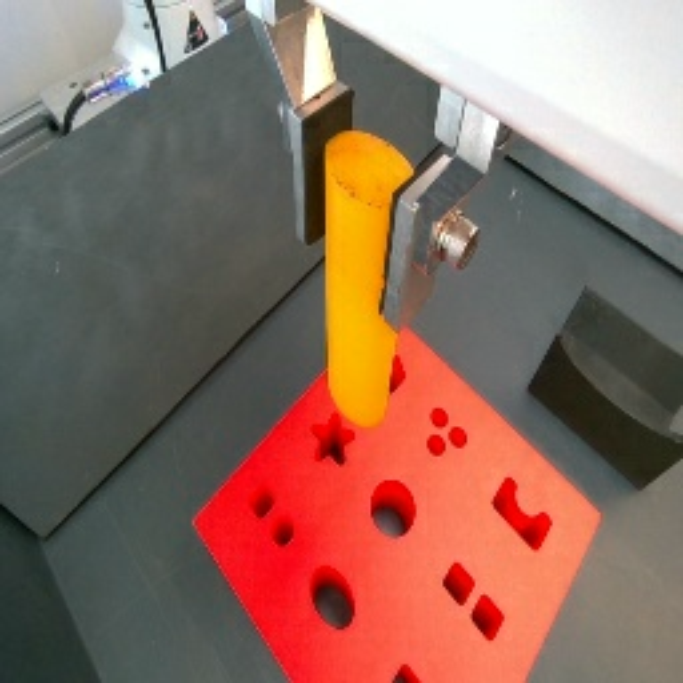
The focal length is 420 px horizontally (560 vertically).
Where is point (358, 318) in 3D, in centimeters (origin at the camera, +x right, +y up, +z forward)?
(1.0, 0.7, 16.1)

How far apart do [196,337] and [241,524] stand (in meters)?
0.163

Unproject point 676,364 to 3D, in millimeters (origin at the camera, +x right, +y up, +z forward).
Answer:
(334, -14, 403)

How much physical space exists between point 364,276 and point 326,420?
0.224 metres

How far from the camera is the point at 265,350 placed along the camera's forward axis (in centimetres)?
45.0

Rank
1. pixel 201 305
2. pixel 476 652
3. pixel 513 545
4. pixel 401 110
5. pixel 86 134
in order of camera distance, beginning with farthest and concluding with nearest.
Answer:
1. pixel 401 110
2. pixel 201 305
3. pixel 86 134
4. pixel 513 545
5. pixel 476 652

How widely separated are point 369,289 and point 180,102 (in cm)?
33.6

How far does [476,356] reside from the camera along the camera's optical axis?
17.53 inches

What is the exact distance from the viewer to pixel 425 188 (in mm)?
114

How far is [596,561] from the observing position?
355mm

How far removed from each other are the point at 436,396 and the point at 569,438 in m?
0.147

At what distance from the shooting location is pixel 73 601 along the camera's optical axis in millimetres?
344

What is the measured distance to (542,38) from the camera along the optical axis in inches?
2.54

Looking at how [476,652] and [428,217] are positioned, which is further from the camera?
[476,652]

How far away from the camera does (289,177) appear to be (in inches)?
18.39

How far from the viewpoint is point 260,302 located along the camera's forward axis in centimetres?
45.7

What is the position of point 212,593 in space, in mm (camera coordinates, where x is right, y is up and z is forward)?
(-101, -156, 346)

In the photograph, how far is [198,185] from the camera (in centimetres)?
41.5

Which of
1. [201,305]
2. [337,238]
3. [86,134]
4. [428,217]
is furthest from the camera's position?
[201,305]

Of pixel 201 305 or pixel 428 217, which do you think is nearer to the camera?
pixel 428 217

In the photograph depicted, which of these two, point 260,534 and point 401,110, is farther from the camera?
point 401,110

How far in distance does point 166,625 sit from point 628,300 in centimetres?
53.5

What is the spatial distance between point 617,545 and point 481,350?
0.583 ft
